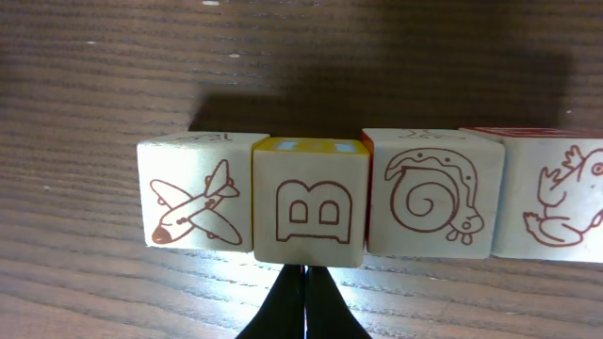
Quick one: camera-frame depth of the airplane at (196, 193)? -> 7.8cm.
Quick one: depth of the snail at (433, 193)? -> 7.3cm.
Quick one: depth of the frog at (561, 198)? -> 7.0cm.
